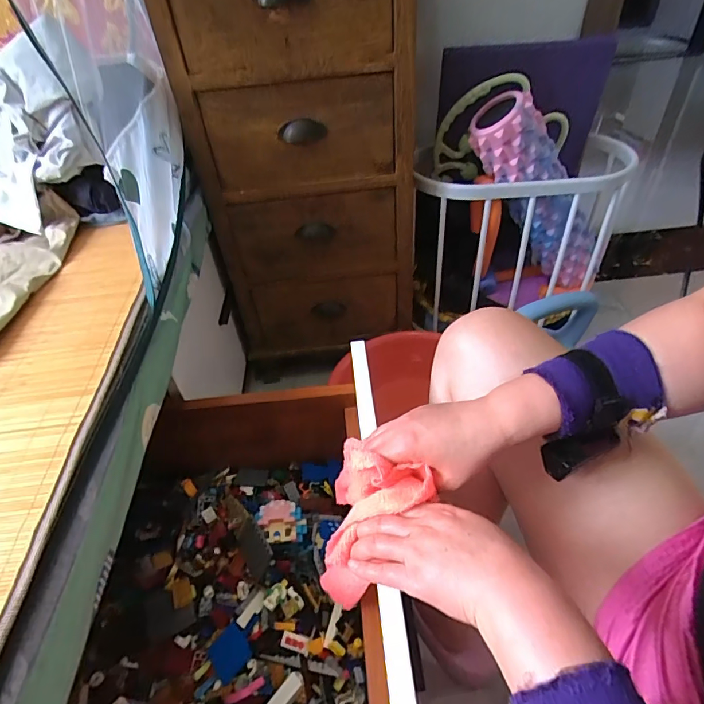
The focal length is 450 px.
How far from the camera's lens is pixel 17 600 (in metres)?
0.302

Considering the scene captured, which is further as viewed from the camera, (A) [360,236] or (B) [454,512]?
(A) [360,236]

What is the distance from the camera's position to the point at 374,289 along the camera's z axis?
0.964m

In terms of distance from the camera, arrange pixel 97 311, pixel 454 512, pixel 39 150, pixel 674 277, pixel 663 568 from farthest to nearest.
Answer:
pixel 674 277 → pixel 39 150 → pixel 97 311 → pixel 663 568 → pixel 454 512

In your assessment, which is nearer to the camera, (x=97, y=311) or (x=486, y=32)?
(x=97, y=311)

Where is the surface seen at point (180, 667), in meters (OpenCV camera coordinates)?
(-0.215, 0.395, 0.559)

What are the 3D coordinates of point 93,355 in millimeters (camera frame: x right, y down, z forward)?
(-280, 3, 482)

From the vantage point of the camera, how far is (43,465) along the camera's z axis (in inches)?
14.87

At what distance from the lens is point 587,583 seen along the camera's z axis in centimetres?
42.6

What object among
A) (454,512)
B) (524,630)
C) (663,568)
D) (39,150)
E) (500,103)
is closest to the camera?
(524,630)

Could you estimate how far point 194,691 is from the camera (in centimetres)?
54.0

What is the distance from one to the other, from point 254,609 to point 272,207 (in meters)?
0.639

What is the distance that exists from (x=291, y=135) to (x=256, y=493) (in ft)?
1.871

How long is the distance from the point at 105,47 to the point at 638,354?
1043mm

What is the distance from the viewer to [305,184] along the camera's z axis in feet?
2.558

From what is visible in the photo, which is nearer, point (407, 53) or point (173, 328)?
point (173, 328)

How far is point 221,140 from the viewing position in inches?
28.72

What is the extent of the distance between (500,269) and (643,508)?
755 mm

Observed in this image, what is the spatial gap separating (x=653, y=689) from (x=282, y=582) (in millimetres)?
392

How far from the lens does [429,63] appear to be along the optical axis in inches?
33.14

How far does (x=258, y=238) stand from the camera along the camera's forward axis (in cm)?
86.5

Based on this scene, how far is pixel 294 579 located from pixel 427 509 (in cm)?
28.7

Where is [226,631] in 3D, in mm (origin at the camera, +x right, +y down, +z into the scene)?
(-159, 354, 565)
